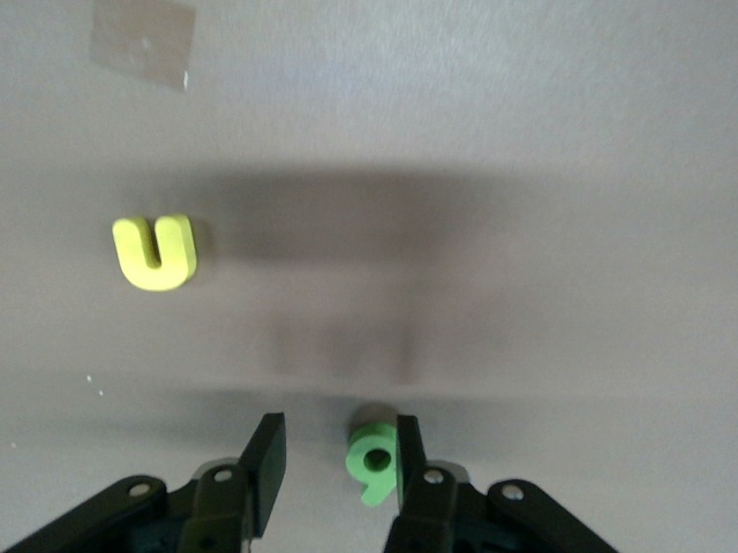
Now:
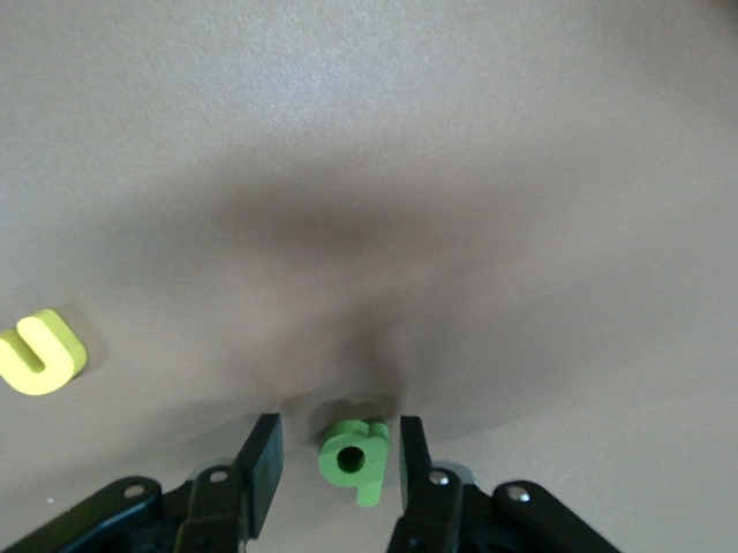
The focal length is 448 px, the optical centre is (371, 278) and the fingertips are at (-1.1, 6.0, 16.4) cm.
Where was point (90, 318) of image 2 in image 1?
[214, 240]
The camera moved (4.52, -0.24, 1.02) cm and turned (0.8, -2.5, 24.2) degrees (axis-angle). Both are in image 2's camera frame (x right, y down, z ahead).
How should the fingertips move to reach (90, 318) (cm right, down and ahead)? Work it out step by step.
In image 1: (214, 240)
Lens distortion: small
Corrected for the turn = (214, 240) rotated by (-0.8, 2.5, -24.2) degrees = (235, 309)
Shift in x = 235 − 90 = 145 px
Pixels from centre = 235 − 371 = -136 px
Depth = (focal length × move right − pixels from centre × move ahead) / shift = (448 × 4.52 − (-136) × 1.02) / 145 = (2024.96 − (-138.72)) / 145 = 2163.68 / 145 = 14.9 cm
Right of the camera ≈ -9.5 cm
Down from the camera ≈ 1.4 cm
From the fingertips = (right, down, depth) − fingertips = (-9.5, 1.4, 14.9) − (-1.1, 6.0, 16.4) = (-8.4, -4.6, -1.5) cm
Would closing now pinch that exact spot? no
